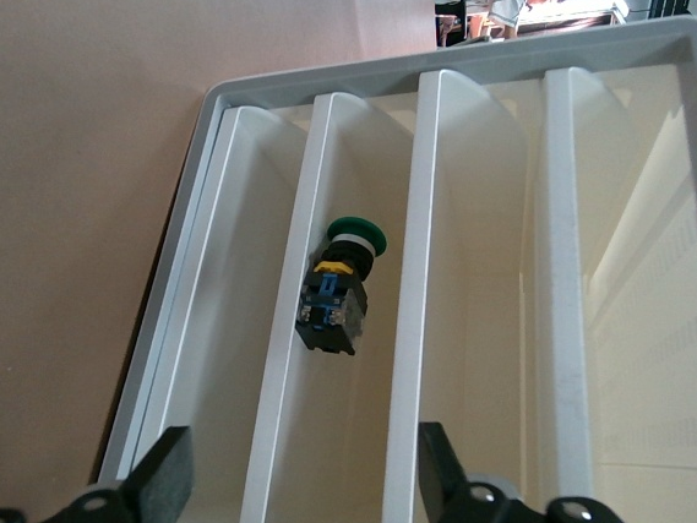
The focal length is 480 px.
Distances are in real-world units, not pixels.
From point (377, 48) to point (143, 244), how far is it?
0.584 m

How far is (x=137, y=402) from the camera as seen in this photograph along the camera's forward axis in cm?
23.8

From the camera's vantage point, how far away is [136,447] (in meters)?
0.236

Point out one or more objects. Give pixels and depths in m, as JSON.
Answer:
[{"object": "green-capped button", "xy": [336, 284], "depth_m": 0.262}, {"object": "lowermost drawer", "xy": [235, 331], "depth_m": 0.300}]

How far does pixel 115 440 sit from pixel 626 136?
0.336 m

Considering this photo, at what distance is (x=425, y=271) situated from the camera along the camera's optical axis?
22.4cm

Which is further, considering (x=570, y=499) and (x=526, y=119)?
(x=526, y=119)

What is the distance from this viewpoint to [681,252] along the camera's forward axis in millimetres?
242

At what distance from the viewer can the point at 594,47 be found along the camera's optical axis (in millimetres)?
246

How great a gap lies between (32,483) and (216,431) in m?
0.095

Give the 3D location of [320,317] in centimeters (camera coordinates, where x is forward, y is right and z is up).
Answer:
(25.2, -1.5, -3.0)

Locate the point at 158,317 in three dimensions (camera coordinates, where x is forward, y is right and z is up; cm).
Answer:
(25.3, -10.3, -3.0)

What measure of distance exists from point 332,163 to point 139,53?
12.4 cm

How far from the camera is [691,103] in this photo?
230 millimetres

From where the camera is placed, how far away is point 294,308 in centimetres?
24.7

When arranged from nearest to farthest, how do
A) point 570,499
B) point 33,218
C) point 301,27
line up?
point 570,499
point 33,218
point 301,27

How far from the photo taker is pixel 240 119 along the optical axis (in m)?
0.308

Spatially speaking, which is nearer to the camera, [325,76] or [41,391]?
[41,391]
